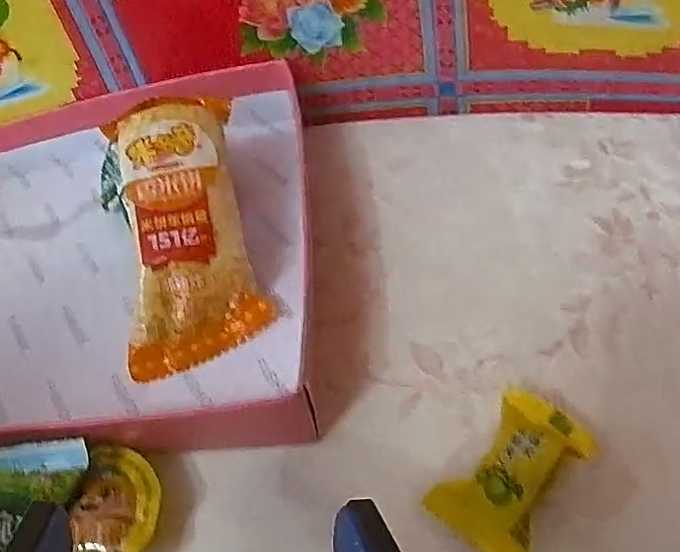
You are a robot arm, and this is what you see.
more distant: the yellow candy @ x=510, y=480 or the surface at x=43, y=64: surface at x=43, y=64
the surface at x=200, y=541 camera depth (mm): 161
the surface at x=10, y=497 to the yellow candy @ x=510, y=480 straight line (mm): 136
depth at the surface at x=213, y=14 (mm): 243
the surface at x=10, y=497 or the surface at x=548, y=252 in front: surface at x=10, y=497
